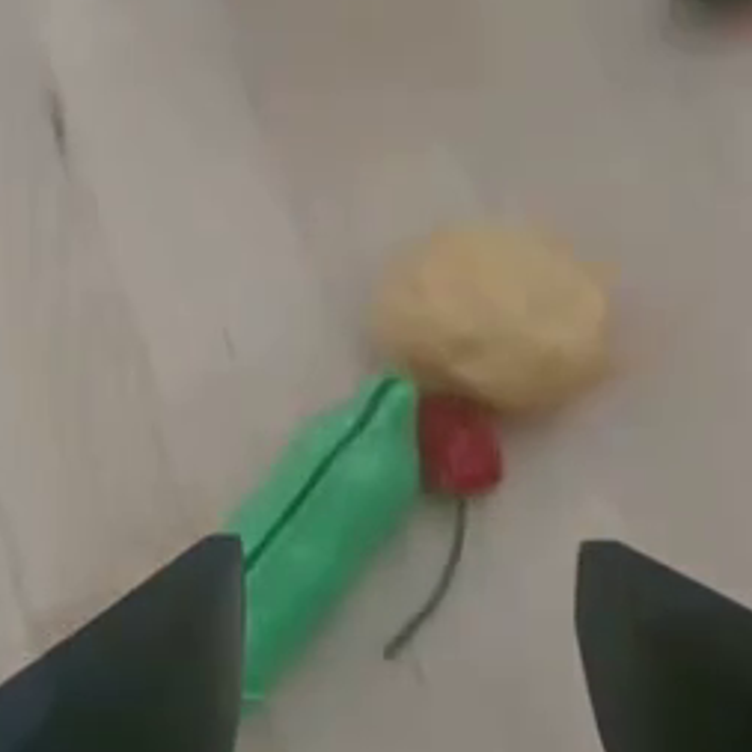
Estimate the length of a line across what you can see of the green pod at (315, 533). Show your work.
Real size ≈ 2.8 cm
Endpoints: (260, 491), (361, 569)
Size in the image = sqrt((361 - 260)^2 + (569 - 491)^2) = 128 px
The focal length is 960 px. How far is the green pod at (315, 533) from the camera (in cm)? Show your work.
Distance = focal length * real size / size in the image = 960 * 2.8 / 128 = 21.0 cm
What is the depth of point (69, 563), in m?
0.23
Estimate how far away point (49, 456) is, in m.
0.24
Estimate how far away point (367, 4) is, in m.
0.27
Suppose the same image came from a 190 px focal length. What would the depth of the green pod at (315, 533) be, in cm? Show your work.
Distance = focal length * real size / size in the image = 190 * 2.8 / 128 = 4.2 cm
